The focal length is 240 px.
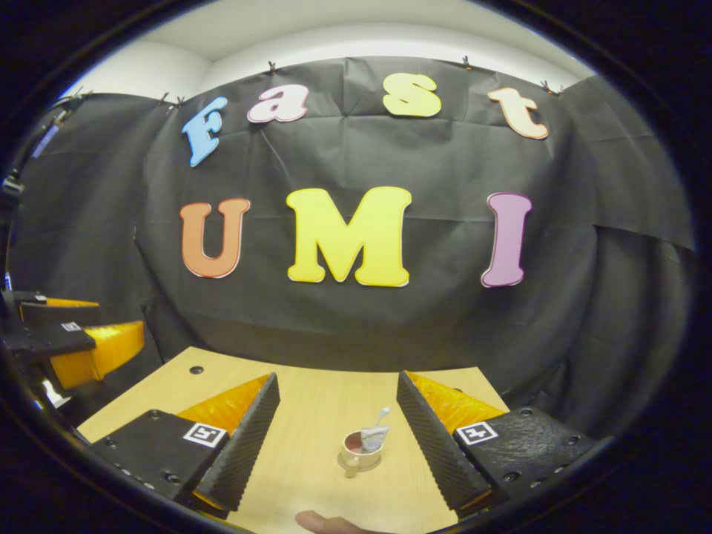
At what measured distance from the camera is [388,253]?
67.3cm

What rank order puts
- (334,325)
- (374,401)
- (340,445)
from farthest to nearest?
(334,325) > (374,401) > (340,445)

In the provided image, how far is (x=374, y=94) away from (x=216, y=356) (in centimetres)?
122.0

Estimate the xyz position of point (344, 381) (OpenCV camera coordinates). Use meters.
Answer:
(-0.031, 0.406, 0.670)

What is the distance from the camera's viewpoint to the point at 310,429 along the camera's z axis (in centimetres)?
44.7

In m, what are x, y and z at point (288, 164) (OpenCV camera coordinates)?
(-0.214, -0.381, 0.690)

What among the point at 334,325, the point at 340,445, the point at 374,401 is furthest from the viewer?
the point at 334,325

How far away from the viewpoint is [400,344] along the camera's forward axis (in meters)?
0.699

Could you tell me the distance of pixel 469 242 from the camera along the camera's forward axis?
2.064 ft

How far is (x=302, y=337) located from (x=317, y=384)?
0.178m

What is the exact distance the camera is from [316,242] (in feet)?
2.313

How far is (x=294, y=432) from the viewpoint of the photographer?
42.7cm

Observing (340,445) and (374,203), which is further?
(374,203)

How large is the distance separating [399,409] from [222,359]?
2.087ft

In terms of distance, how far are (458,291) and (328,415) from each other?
0.531m

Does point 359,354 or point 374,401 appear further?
point 359,354

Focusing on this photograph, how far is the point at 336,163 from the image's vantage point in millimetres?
669

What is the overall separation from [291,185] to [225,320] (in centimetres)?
57.1

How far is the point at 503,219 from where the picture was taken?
59.6cm

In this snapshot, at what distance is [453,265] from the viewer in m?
0.645

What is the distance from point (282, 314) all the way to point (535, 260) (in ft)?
2.716

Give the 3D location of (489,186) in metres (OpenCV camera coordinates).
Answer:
(0.402, -0.274, 0.600)
